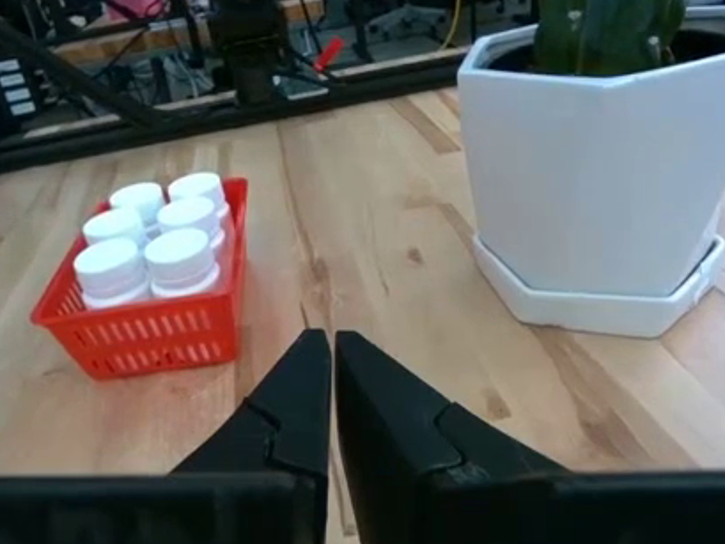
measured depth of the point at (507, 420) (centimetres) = 28.0
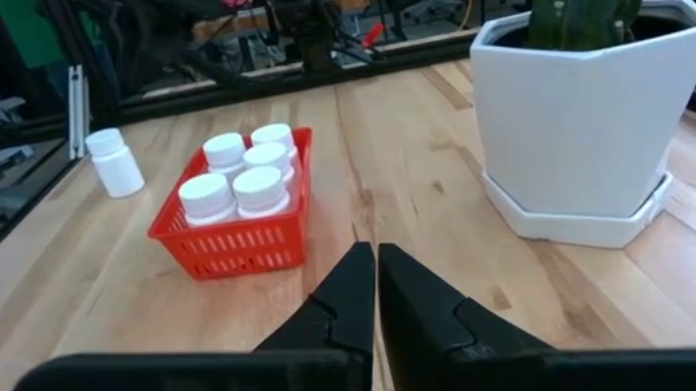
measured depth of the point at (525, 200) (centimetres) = 31.4
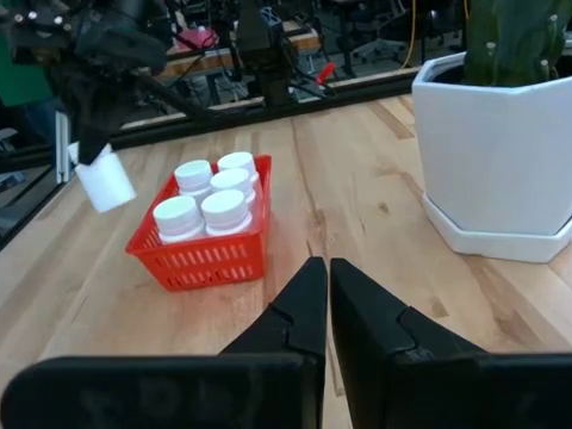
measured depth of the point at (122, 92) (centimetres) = 36.2
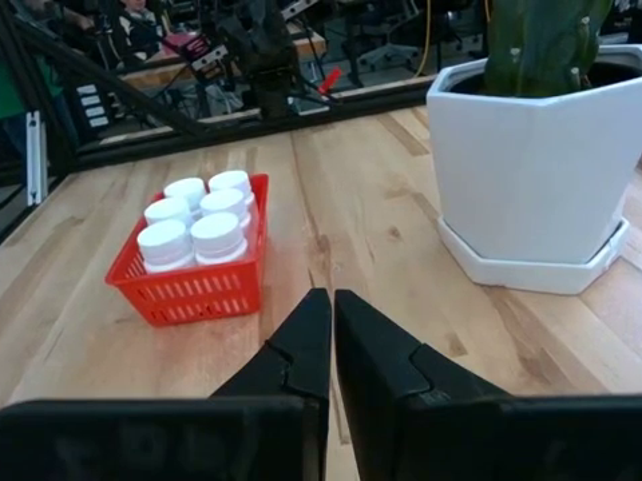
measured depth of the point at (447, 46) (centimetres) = 469.3
